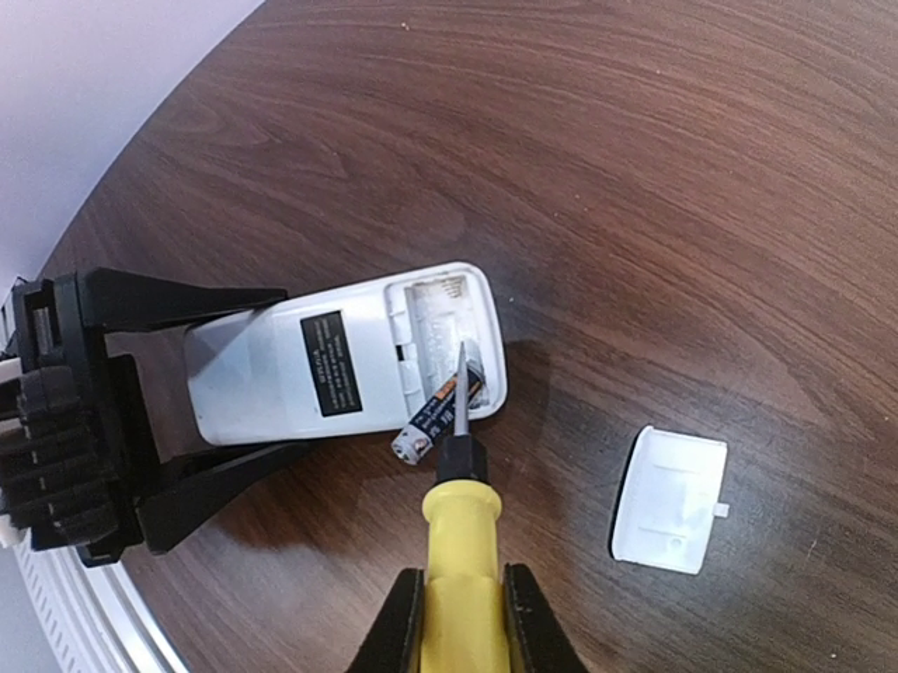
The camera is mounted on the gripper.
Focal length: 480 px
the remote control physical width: 0.053m
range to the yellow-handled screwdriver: 0.093m
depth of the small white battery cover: 0.150m
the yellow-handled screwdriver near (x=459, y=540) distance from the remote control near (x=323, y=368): 0.093m
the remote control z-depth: 0.167m
